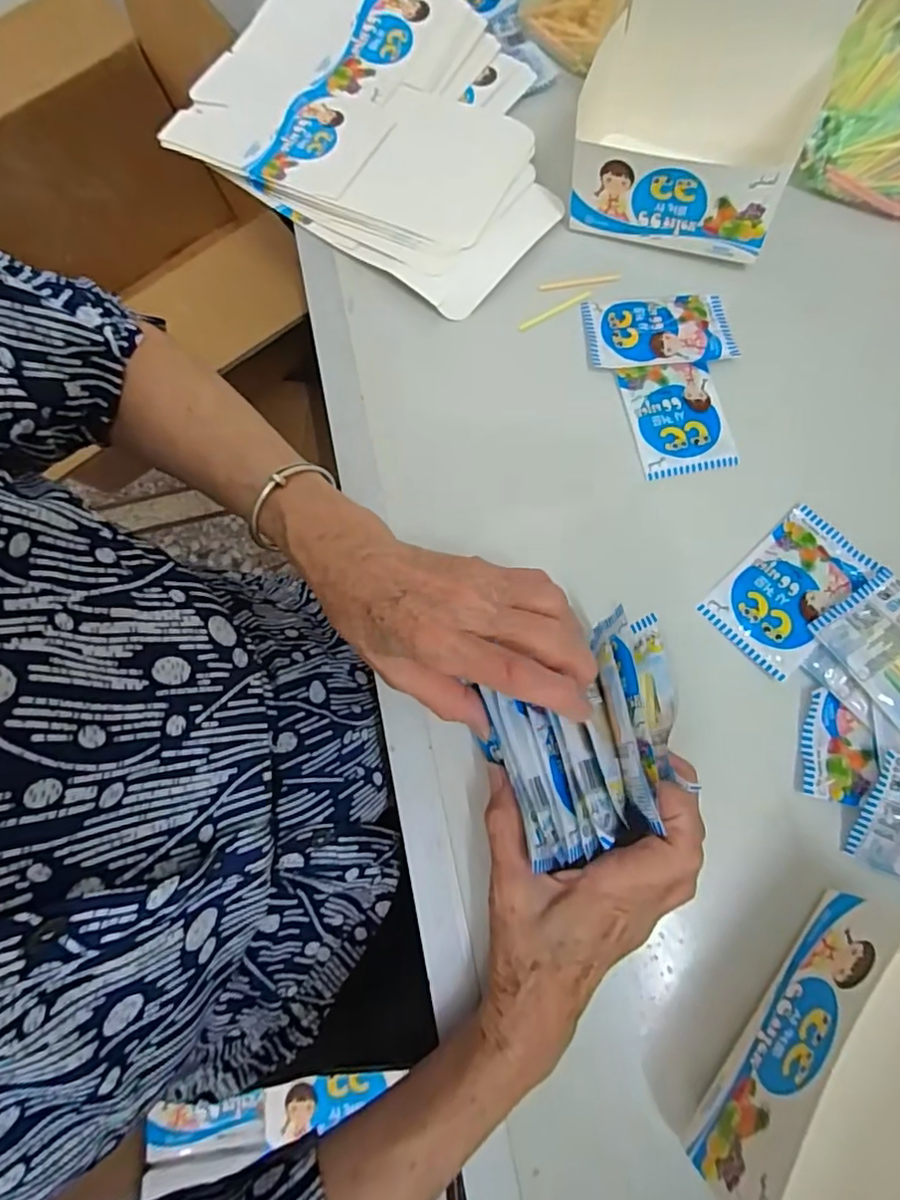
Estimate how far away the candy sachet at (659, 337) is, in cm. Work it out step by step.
Edge pixels: (585, 340), (730, 328)
True size ≈ 10.5 cm
Size in the image = √((730 - 585)² + (340 - 328)²) = 145 px
Focal length ≈ 590 px
Depth = focal length · true size / size in the image = 590 · 10.5 / 145 = 42.7 cm
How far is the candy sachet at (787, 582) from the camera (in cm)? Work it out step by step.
Edge pixels: (838, 531), (739, 651)
True size ≈ 9.8 cm
Size in the image = √((838 - 739)² + (651 - 531)²) = 156 px
Depth = focal length · true size / size in the image = 590 · 9.8 / 156 = 37.1 cm
